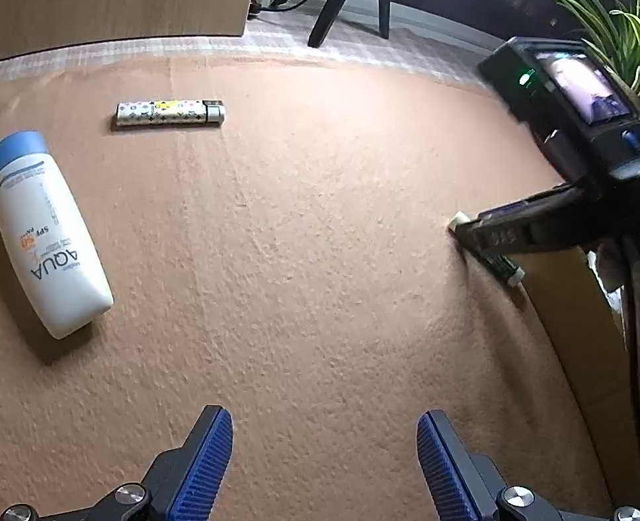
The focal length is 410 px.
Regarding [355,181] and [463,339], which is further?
[355,181]

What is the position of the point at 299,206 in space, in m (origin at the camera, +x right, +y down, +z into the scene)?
(-0.013, -0.036, 0.268)

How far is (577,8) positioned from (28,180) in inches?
21.65

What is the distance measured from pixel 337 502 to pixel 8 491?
16.3 cm

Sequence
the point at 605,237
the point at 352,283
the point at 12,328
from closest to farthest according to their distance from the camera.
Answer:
the point at 605,237 → the point at 12,328 → the point at 352,283

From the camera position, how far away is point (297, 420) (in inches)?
7.49

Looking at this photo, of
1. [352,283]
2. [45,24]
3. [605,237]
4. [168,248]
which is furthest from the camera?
[45,24]

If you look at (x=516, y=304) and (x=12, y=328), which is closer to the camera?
(x=12, y=328)

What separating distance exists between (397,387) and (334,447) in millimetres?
52

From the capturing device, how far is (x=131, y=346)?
18.5 cm

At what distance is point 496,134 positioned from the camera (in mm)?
431

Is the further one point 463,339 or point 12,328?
point 463,339

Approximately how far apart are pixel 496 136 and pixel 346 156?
22.4 centimetres

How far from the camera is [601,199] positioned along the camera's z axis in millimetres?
132

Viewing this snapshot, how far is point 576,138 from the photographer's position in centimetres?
13.5

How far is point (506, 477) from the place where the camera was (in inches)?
7.98

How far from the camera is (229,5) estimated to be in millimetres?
358

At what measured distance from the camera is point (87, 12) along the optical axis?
0.30 metres

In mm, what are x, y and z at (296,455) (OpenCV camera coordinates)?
(-12, 94, 180)

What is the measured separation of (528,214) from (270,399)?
0.15 meters

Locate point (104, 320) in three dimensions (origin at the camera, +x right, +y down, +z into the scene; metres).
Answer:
(-0.111, 0.028, 0.187)

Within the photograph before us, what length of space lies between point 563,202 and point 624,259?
4.4cm

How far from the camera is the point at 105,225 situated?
0.712 feet
